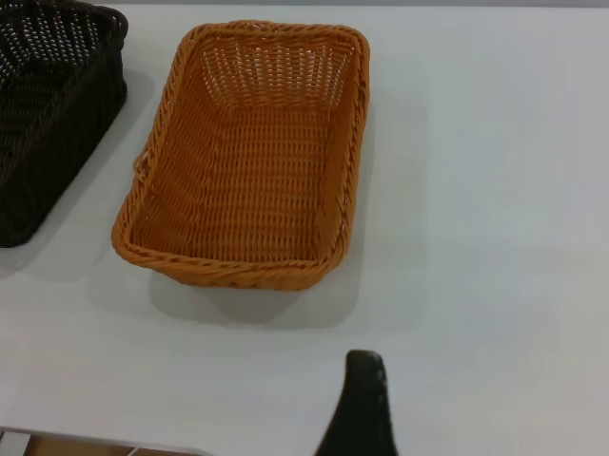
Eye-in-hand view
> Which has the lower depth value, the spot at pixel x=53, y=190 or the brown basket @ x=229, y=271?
The brown basket @ x=229, y=271
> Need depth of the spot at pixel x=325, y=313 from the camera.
0.518m
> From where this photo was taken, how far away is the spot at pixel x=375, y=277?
0.534m
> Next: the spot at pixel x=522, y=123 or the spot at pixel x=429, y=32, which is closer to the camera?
The spot at pixel x=522, y=123
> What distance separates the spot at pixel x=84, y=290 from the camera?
0.553m
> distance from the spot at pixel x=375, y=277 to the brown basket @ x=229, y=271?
0.156m
